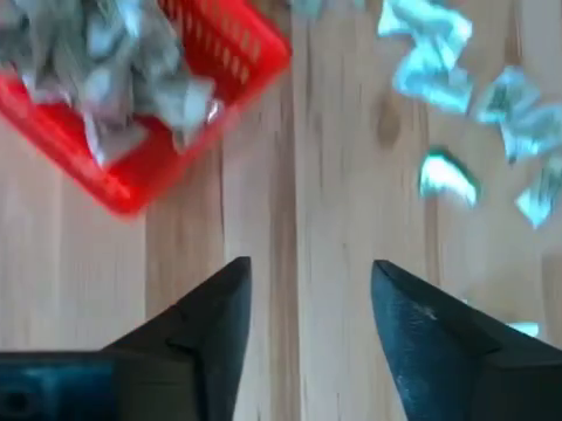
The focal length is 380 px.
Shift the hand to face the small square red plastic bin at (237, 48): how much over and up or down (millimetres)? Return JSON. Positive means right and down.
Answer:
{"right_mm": -35, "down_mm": -70}
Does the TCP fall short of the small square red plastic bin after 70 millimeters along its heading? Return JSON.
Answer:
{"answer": true}
